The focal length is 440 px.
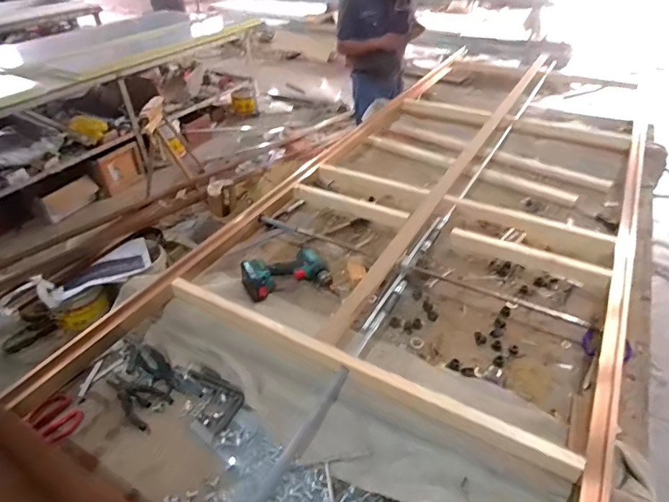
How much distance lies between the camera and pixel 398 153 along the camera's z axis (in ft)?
6.293

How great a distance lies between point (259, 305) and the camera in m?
1.191

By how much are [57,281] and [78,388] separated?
4.798ft

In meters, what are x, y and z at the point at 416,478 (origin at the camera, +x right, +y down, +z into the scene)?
(0.156, 0.431, 0.841)

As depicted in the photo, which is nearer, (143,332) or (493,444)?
(493,444)

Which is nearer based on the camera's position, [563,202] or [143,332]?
[143,332]

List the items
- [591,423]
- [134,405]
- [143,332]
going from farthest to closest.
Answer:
[143,332] → [134,405] → [591,423]

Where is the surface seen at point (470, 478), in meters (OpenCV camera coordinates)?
(0.248, 0.414, 0.809)

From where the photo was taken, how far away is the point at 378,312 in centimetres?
104.9

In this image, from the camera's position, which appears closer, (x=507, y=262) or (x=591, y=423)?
(x=591, y=423)

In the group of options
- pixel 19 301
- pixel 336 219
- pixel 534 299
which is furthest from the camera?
pixel 19 301

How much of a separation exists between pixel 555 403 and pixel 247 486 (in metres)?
0.663

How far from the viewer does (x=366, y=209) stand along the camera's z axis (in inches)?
61.47

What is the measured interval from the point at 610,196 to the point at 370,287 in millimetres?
1186

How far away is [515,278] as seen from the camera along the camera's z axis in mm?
1292

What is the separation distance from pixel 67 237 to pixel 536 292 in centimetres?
240.3

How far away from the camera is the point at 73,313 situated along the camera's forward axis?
2.280 m

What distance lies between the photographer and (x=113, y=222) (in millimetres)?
2522

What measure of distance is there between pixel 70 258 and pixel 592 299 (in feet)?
7.704

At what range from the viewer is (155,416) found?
3.156 feet

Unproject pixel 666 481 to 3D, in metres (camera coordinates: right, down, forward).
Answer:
(1.175, 0.816, 1.573)

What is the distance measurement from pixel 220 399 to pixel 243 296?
31.0 cm

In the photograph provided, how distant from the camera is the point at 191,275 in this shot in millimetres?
1218
